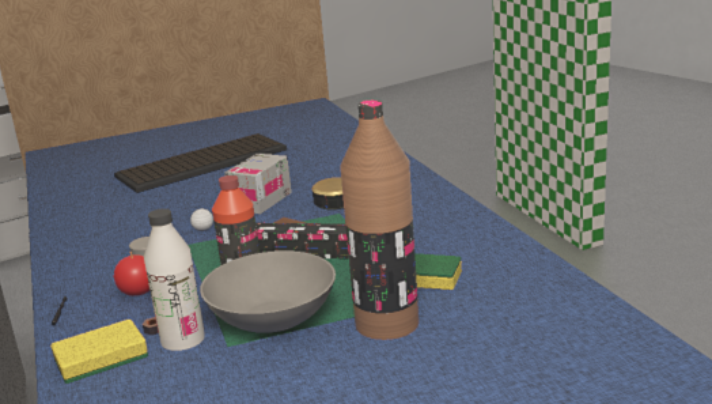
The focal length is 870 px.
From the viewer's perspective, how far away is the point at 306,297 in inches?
49.41

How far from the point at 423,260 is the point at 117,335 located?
1.498 ft

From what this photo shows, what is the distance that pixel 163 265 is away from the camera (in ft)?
3.670

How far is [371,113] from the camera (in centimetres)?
106.2

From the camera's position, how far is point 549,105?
2.745 m

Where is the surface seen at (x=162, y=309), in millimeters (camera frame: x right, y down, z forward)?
(-259, 143, 1145)

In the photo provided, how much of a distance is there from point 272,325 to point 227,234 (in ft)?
0.780

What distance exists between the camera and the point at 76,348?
1.138 metres

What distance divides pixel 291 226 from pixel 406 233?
351 mm

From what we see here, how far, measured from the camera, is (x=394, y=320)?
113.8 cm

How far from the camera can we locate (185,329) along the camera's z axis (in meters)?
1.158

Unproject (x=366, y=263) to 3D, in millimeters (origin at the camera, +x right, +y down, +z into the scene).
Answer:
(13, 79, 1111)

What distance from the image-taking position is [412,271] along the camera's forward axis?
113.5cm

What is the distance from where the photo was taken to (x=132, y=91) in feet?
7.037

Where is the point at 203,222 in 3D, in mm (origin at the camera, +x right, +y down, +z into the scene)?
(-270, 36, 1522)
